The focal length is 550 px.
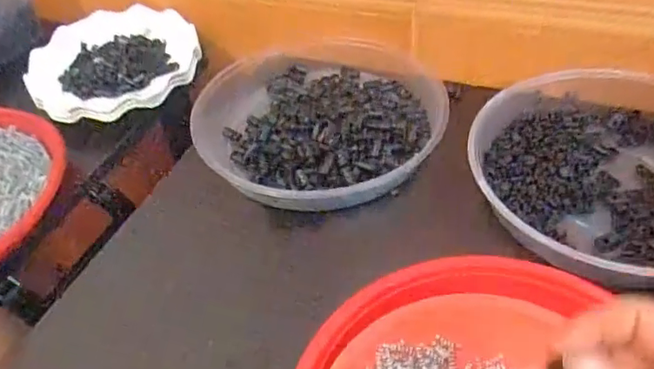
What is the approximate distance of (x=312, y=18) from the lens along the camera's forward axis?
0.84m

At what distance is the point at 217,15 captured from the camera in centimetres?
80.4

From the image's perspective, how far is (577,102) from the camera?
1.728 ft

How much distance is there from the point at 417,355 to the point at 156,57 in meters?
0.46

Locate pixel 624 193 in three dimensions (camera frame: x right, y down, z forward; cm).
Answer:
(23.9, 0.7, 44.1)

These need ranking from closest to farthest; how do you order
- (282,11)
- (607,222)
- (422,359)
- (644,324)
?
(644,324) < (422,359) < (607,222) < (282,11)

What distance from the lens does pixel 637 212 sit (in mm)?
426

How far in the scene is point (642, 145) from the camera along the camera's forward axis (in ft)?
1.57

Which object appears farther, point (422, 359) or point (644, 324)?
point (422, 359)

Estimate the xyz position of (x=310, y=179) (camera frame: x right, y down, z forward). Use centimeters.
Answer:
(-1.4, -0.4, 46.6)

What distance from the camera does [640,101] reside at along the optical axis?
501mm

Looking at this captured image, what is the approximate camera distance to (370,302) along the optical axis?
0.37 metres

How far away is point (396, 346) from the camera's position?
34.7 cm

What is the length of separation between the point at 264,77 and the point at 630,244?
0.39 meters

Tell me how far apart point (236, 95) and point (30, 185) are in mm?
216

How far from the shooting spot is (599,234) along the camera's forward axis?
416 millimetres

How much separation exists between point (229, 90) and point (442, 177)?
0.24 meters

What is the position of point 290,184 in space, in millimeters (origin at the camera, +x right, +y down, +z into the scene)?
(-30, 0, 465)

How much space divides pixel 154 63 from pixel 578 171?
0.46 meters

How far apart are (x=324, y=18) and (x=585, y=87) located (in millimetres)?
421

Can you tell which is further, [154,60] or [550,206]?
[154,60]

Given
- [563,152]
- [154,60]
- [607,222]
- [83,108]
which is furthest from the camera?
[154,60]

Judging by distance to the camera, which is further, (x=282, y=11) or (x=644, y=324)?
(x=282, y=11)
